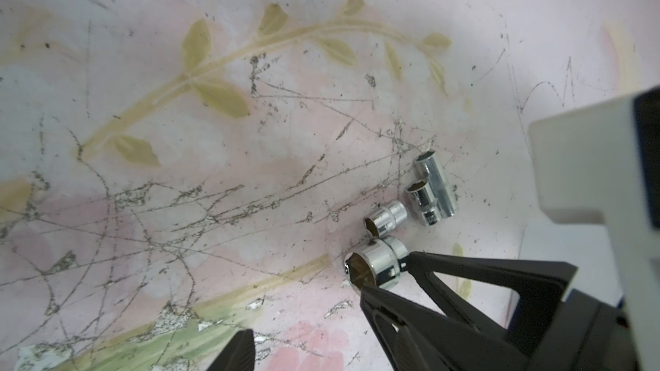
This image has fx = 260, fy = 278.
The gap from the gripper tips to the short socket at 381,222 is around 91 millimeters.
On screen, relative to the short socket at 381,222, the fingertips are lower.
